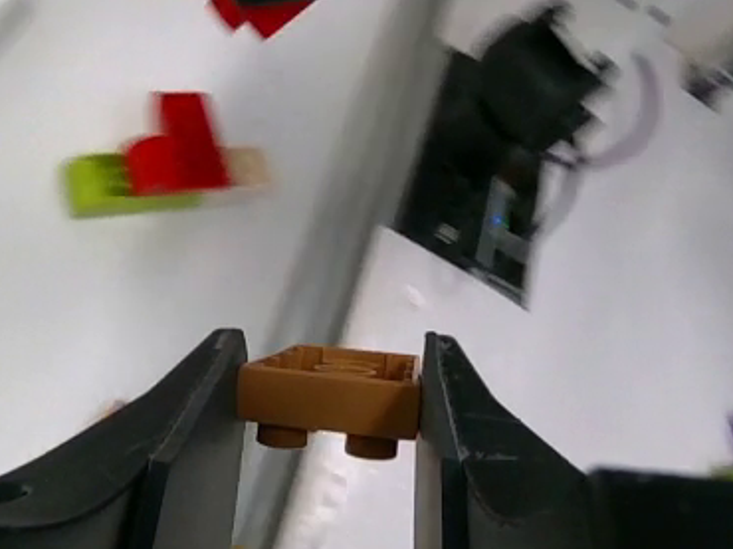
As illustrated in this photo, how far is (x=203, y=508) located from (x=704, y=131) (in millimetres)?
801

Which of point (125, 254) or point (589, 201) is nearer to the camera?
point (125, 254)

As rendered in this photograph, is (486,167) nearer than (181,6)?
No

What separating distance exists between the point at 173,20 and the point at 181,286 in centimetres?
20.2

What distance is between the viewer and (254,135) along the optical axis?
0.537 m

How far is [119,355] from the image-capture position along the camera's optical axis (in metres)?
0.433

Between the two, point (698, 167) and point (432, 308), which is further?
point (698, 167)

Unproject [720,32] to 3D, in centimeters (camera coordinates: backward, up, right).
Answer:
(-79.3, 24.6, 35.9)

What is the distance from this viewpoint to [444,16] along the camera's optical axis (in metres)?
0.671

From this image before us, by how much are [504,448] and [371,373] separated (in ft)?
0.178

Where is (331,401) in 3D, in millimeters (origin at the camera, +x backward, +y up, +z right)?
(-133, -22, -6)

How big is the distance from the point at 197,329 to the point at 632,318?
0.362 m

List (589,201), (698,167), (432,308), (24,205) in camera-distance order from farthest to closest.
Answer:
1. (698,167)
2. (589,201)
3. (432,308)
4. (24,205)

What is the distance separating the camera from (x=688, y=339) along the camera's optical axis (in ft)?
2.160

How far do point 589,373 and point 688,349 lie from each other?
0.393 feet

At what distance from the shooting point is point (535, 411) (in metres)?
0.551

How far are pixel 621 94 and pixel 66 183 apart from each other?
0.529 metres

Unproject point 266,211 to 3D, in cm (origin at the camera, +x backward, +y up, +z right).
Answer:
(-51.7, 4.2, -6.7)

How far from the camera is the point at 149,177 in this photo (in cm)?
44.2

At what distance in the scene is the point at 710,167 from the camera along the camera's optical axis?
77.5cm

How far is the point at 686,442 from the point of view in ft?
2.001

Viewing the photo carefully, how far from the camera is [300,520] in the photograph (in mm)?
441

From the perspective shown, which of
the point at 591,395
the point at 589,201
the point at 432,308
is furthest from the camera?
the point at 589,201
